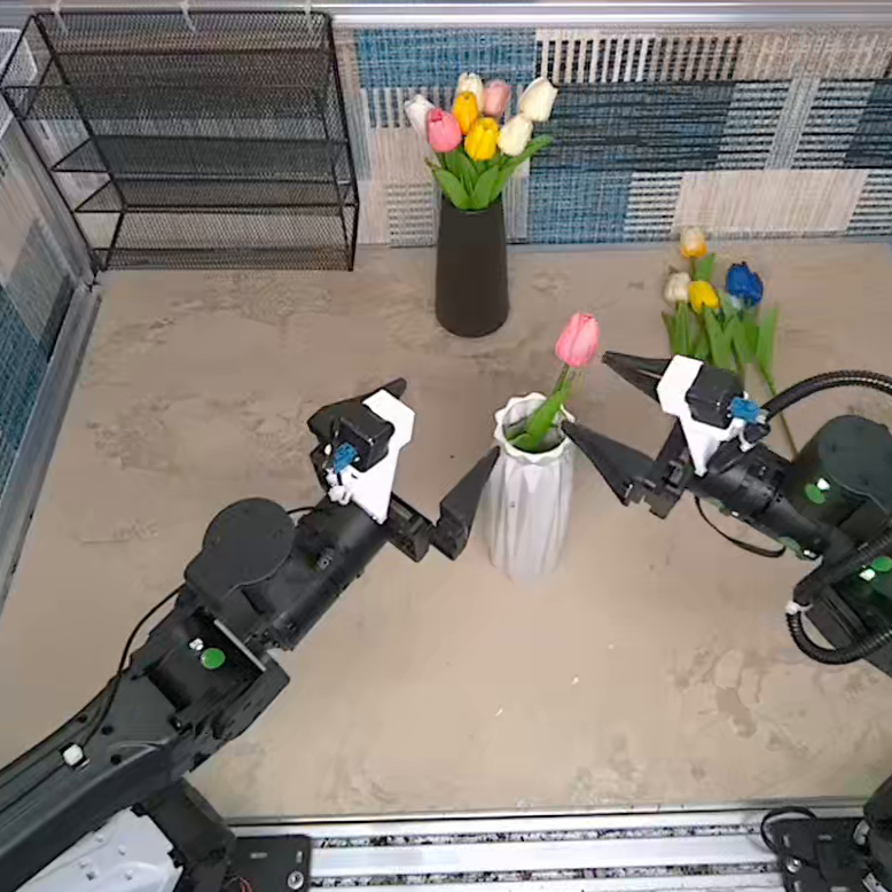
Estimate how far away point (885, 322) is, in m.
1.155
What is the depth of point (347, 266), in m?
1.107
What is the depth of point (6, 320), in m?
1.073
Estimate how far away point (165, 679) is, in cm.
54.8
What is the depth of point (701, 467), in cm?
61.5
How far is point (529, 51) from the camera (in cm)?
105.2
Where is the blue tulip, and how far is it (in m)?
(743, 282), 1.136 m
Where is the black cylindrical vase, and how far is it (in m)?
(471, 282), 1.124 m
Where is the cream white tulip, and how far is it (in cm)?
(539, 95), 93.1 cm
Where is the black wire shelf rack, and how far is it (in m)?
(180, 141), 1.131 m
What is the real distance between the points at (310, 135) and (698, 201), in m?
0.549
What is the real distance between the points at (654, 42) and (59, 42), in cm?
68.4
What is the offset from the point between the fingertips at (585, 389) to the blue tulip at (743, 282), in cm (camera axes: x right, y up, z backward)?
26.6, 11.1, -45.2
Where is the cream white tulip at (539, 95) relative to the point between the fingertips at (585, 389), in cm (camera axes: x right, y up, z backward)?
-1.7, 29.9, -24.8
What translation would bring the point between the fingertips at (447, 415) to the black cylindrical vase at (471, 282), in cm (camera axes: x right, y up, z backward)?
1.9, 13.1, -43.6
